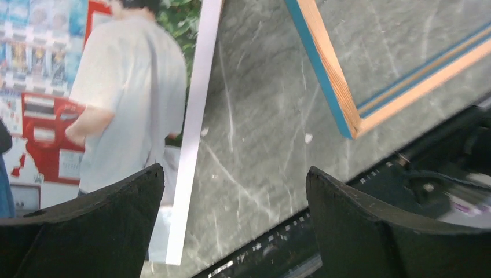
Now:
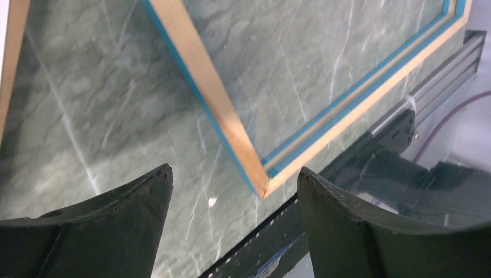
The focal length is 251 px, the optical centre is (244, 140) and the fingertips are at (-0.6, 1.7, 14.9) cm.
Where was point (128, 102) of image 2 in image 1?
[256, 37]
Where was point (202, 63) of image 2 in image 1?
[312, 9]
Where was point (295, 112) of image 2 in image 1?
[385, 66]
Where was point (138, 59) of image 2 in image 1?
[266, 7]
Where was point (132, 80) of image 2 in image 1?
[260, 21]
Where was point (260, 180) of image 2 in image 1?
[352, 118]
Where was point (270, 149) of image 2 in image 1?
[362, 98]
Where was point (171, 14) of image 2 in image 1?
out of view
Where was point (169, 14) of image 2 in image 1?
out of view
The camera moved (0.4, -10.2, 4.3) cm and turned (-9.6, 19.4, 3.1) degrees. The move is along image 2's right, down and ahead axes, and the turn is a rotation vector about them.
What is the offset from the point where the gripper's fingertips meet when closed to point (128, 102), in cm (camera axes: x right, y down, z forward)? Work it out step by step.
In image 1: (256, 37)
Lens distortion: small
Without the rotation = (256, 37) rotated by (9.6, -19.4, -3.1) degrees = (158, -21)
Shift in y = -21 - 102 = -123 px
Pixels from centre = -21 - 140 = -161 px
Depth = (focal length * move down - pixels from centre * move ahead) / shift = (251 * (-10.2) - (-161) * 4.3) / (-123) = (-2560.2 - (-692.3)) / (-123) = -1867.9 / (-123) = 15.2 cm
Right of the camera = (x - centre x) * depth / focal length = (128 - 244) * 15.2 / 251 = -7.0 cm
Down from the camera = (y - centre y) * depth / focal length = (102 - 140) * 15.2 / 251 = -2.3 cm
From the fingertips = (right, down, depth) - fingertips = (-7.0, -2.3, 15.2) - (-0.6, 1.7, 14.9) = (-6.4, -4.0, 0.3) cm
If I closed now, would that point be between the fingertips? no
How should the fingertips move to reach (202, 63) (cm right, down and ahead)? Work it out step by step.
In image 1: (312, 9)
Lens distortion: small
Without the rotation = (312, 9) rotated by (9.6, -19.4, -3.1) degrees = (219, -47)
Shift in y = -47 - 63 = -110 px
Pixels from centre = -47 - 140 = -187 px
Depth = (focal length * move down - pixels from centre * move ahead) / shift = (251 * (-10.2) - (-187) * 4.3) / (-110) = (-2560.2 - (-804.1)) / (-110) = -1756.1 / (-110) = 16.0 cm
Right of the camera = (x - centre x) * depth / focal length = (202 - 244) * 16.0 / 251 = -2.7 cm
Down from the camera = (y - centre y) * depth / focal length = (63 - 140) * 16.0 / 251 = -4.9 cm
From the fingertips = (right, down, depth) - fingertips = (-2.7, -4.9, 16.0) - (-0.6, 1.7, 14.9) = (-2.1, -6.6, 1.1) cm
If I closed now, would that point be between the fingertips? no
